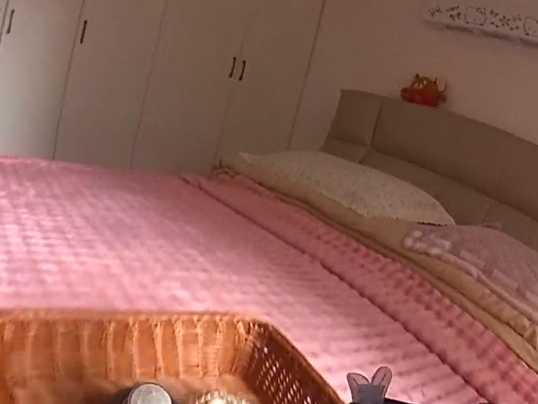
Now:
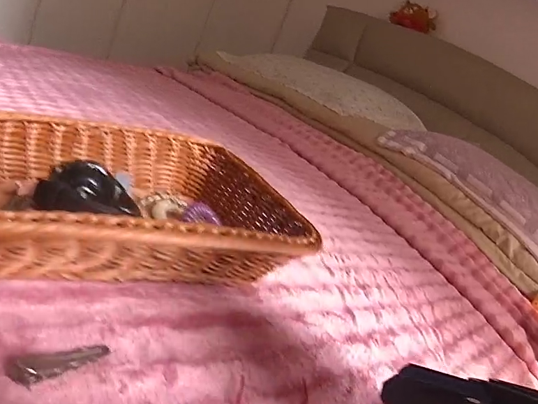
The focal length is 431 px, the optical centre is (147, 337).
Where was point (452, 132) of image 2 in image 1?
[472, 212]
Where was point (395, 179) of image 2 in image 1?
[424, 283]
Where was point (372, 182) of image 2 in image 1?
[402, 292]
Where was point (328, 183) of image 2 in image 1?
[360, 304]
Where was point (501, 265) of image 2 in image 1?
[529, 359]
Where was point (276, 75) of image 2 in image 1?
[299, 176]
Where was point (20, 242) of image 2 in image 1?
out of view
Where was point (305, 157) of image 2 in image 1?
[336, 274]
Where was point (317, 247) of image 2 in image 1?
out of view
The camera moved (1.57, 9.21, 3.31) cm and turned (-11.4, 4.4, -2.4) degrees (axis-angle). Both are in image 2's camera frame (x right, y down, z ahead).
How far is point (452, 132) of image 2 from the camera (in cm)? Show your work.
Match in image 1: (472, 212)
Lens distortion: too large to triangulate
Depth by eye ≈ 109.6 cm
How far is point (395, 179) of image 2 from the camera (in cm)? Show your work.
Match in image 1: (424, 283)
Lens distortion: too large to triangulate
Depth by eye ≈ 81.7 cm
